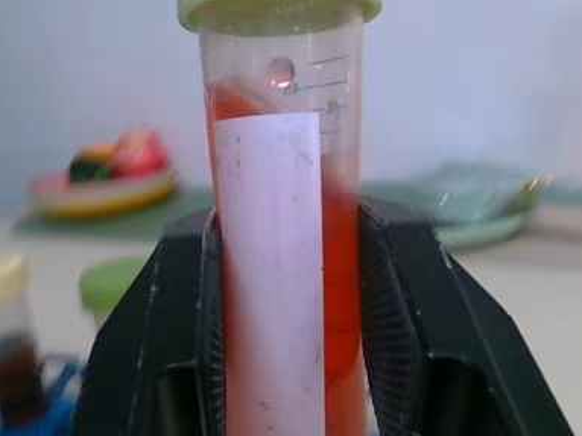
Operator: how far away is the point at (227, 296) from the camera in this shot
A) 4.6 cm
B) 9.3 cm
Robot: B
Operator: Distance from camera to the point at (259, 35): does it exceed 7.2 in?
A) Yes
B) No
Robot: B
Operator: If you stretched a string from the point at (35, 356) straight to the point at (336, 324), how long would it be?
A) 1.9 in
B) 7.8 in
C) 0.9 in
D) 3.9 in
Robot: B
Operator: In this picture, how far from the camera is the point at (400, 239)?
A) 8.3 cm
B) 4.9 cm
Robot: A
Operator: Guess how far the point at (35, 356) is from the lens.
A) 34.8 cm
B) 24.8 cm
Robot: B
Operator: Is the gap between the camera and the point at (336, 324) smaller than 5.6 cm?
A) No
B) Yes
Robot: A
